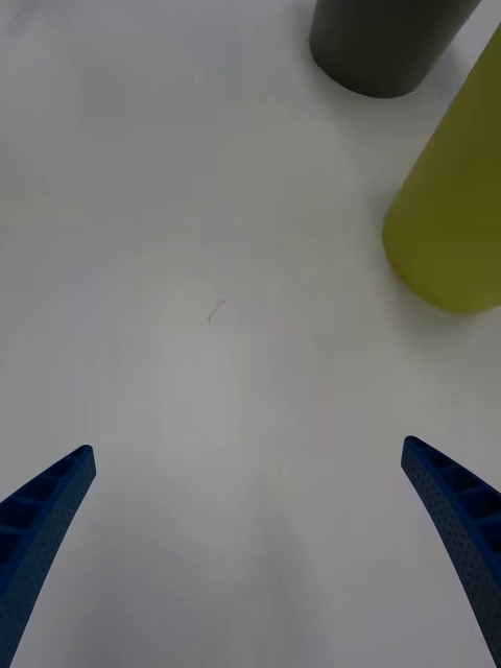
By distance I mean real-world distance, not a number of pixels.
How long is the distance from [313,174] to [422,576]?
390 millimetres

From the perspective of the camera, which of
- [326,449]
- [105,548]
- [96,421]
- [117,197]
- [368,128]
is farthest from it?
[368,128]

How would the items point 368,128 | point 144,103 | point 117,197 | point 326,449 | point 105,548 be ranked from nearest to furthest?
point 105,548 < point 326,449 < point 117,197 < point 144,103 < point 368,128

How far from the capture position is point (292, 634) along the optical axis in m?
0.294

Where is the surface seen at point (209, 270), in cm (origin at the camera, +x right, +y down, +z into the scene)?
(-3.4, -6.1, 37.6)

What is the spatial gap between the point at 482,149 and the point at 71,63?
0.402 m

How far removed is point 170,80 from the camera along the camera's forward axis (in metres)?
0.442

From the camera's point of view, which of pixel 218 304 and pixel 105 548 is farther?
pixel 218 304

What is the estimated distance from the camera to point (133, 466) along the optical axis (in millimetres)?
308

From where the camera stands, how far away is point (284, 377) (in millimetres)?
358

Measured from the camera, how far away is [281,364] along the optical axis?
14.22 inches

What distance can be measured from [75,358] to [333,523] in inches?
9.59

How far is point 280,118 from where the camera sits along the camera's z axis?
0.458 m

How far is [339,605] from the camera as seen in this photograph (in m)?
0.307

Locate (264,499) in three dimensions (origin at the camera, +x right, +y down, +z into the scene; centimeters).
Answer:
(1.4, 12.7, 32.1)

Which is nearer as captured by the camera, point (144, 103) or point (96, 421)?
point (96, 421)

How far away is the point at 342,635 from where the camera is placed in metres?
0.301

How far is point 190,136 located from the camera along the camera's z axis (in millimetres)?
423

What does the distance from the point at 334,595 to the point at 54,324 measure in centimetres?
30.4

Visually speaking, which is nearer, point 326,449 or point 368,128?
point 326,449

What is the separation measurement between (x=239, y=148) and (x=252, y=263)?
5.40 inches

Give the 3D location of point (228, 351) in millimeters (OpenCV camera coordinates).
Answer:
(-16, 12, 355)

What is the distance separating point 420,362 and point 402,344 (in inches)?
0.91
